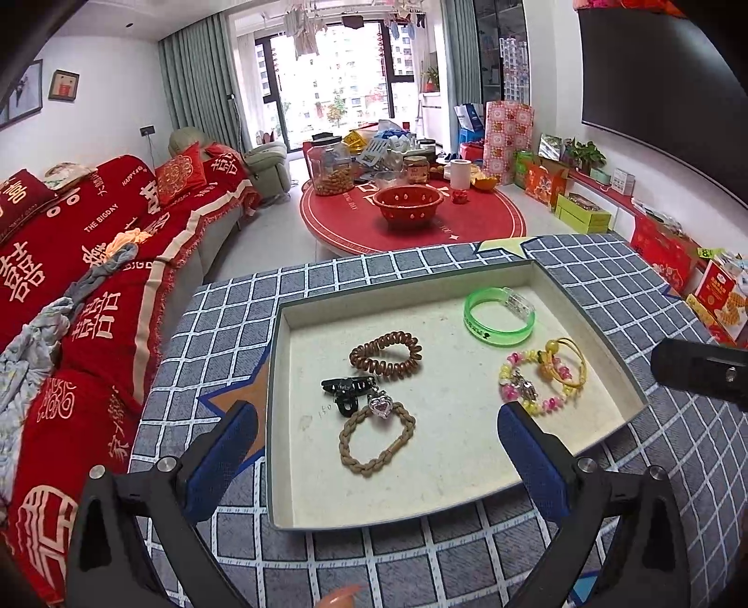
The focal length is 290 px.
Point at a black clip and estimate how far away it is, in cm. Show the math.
Pixel: (346, 389)
Edges: (335, 400), (367, 376)
Span in pixels = √((367 - 335)² + (400 - 376)²) = 40 px
Real span ≈ 3.2 cm
Distance = focal length × real span / span in pixels = 290 × 3.2 / 40 = 23.2 cm
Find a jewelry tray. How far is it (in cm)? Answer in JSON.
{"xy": [456, 461], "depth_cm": 18.0}
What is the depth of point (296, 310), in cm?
28.3
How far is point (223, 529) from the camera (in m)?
0.150
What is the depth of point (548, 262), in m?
0.346
